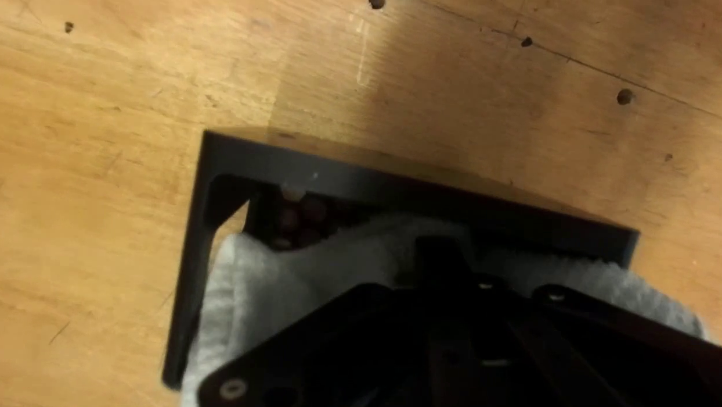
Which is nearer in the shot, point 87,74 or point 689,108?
point 87,74

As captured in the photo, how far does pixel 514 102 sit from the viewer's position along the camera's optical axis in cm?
25.3

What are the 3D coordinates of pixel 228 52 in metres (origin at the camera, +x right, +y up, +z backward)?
(-0.074, 0.084, -0.237)

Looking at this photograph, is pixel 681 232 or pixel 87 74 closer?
pixel 87 74

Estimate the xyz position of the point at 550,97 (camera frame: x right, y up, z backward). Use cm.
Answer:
(11.3, 6.3, -25.5)

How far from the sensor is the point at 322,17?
0.24 m

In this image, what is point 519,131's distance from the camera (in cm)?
25.7

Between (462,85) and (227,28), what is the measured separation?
0.14 metres

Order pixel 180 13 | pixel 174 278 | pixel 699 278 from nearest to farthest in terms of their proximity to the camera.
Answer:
pixel 180 13 < pixel 174 278 < pixel 699 278

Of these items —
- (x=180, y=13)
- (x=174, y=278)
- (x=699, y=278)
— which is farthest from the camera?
(x=699, y=278)

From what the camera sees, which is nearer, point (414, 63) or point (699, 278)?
point (414, 63)

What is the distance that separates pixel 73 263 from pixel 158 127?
97 mm

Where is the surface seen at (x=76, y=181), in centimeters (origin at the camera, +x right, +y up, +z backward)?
(-16.2, 1.3, -24.3)

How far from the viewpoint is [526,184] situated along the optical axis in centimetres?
26.3

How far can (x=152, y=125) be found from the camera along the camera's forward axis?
24.1cm

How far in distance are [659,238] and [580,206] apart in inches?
2.33

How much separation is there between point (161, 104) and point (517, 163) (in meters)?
0.21

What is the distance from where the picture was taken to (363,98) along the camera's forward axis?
24.7 centimetres

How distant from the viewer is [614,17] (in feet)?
0.82

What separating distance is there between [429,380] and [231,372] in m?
0.04

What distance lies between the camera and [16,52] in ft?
0.75

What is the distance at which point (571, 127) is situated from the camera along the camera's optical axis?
25.9 centimetres

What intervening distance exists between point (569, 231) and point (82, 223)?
0.26m
